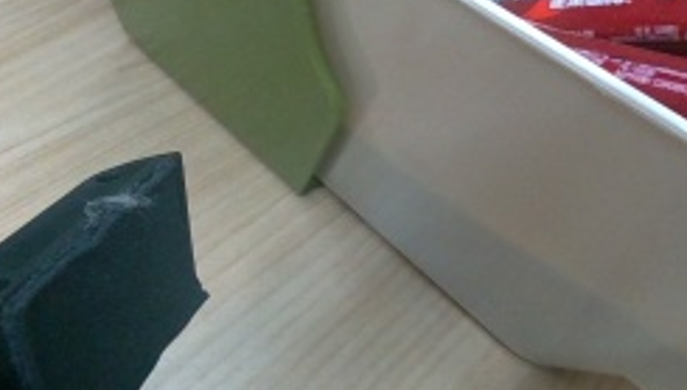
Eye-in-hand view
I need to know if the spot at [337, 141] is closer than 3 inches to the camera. no
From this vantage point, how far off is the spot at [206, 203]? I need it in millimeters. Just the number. 219
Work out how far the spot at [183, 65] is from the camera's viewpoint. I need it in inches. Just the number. 9.1
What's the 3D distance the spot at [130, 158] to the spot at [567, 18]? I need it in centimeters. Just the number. 16.1
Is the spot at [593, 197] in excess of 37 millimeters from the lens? yes
